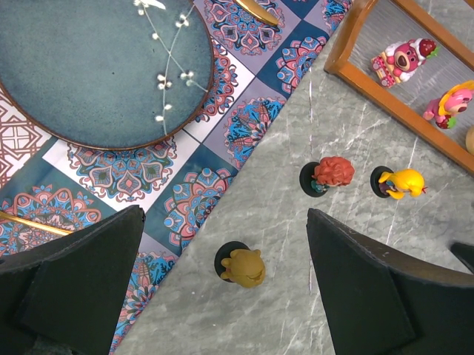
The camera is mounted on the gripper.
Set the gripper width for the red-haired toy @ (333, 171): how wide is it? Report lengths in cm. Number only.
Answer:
3.3
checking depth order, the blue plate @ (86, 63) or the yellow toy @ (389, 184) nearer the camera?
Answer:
blue plate
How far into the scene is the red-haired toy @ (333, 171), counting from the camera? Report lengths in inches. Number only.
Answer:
13.1
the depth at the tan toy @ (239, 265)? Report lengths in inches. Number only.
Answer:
11.5
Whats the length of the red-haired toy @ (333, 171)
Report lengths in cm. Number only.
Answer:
6.8
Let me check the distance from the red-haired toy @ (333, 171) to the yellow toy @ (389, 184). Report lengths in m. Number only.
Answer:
0.113
